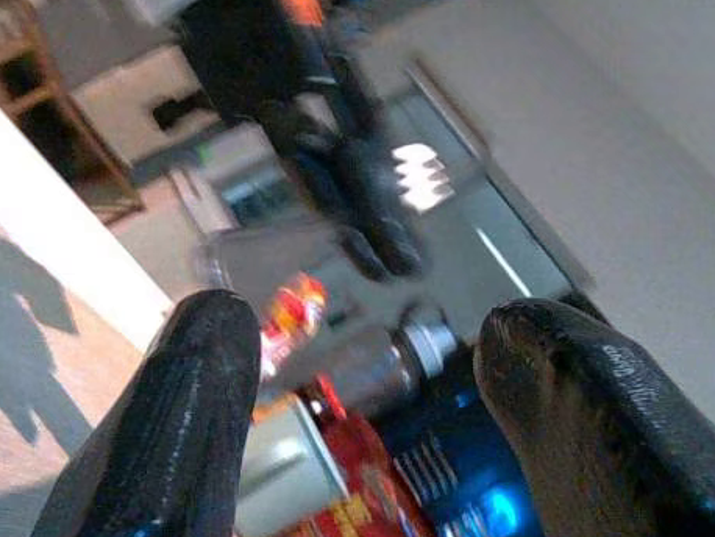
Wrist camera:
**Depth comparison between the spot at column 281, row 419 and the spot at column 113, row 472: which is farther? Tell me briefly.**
The spot at column 281, row 419.

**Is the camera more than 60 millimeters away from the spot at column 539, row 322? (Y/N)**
Y

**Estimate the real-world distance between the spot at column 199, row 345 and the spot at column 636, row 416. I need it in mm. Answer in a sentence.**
I get 49 millimeters.

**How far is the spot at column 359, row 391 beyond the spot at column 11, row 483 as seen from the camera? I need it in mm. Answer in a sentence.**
The spot at column 359, row 391 is 507 millimeters farther back.

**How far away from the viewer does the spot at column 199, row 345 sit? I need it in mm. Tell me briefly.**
Roughly 75 millimeters from the viewpoint.

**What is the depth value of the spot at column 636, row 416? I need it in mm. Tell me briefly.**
Close to 66 millimeters.

